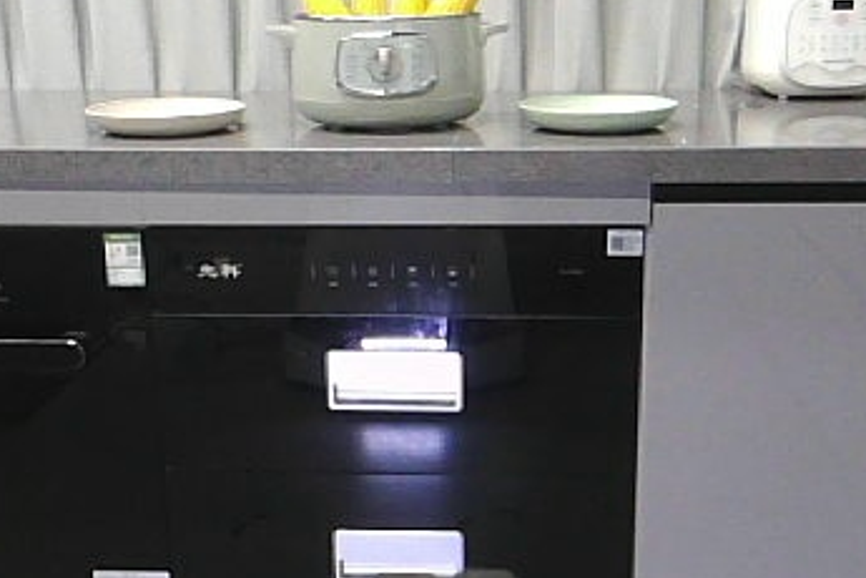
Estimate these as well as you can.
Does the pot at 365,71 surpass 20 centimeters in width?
Nope.

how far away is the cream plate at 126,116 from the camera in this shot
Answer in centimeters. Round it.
Around 151 centimeters.

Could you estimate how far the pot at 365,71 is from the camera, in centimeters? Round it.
Around 147 centimeters.

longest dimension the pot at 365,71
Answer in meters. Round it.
Around 0.23 meters.

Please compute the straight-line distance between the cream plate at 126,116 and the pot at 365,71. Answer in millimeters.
Around 299 millimeters.

